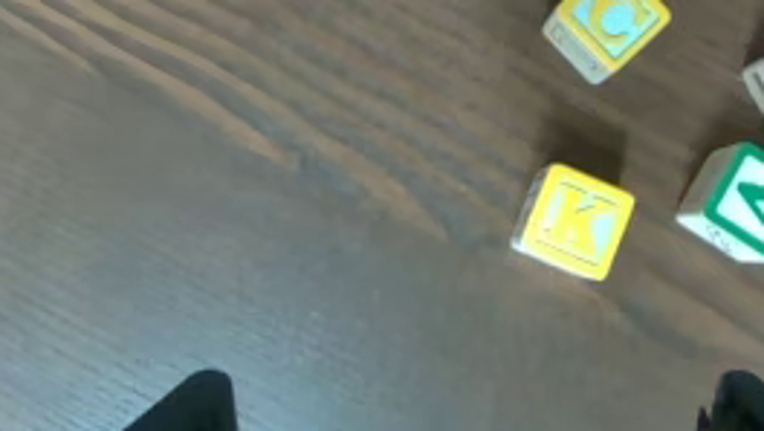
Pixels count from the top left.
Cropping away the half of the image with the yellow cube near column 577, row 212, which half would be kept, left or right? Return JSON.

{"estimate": "left"}

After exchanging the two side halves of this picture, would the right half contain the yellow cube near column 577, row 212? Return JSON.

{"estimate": "no"}

